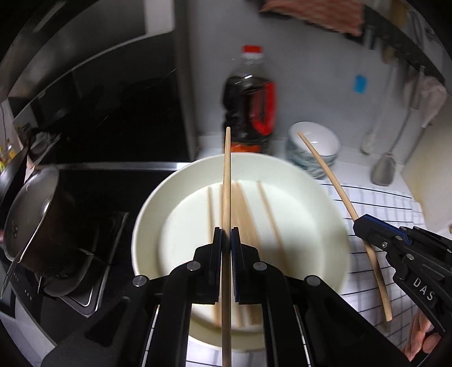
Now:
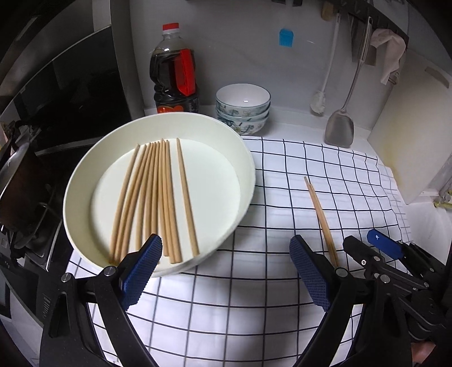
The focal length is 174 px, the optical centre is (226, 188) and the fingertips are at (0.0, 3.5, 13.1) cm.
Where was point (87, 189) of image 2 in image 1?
[153, 230]
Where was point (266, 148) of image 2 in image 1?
[333, 195]
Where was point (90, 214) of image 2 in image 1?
[159, 260]
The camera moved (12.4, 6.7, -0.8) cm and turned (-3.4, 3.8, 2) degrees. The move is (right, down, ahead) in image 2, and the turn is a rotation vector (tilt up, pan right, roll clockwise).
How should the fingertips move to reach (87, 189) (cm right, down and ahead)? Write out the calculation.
In image 1: (153, 230)
Lens distortion: too large to triangulate
Depth: about 23.3 cm
Right of the camera: about -24.4 cm
Down from the camera: about 0.0 cm
From the fingertips = (right, down, depth) - fingertips = (-24.4, 0.0, 23.3) - (0.0, 3.5, 13.1) = (-24.4, -3.5, 10.2) cm
Between the fingers? no
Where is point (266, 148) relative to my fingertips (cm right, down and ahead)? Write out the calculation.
In image 1: (333, 195)
Lens distortion: too large to triangulate
Depth: about 33.8 cm
Right of the camera: about 8.1 cm
Down from the camera: about -8.0 cm
From the fingertips = (right, down, depth) - fingertips = (8.1, -8.0, 33.8) - (0.0, 3.5, 13.1) = (8.1, -11.5, 20.7) cm
Between the fingers? no
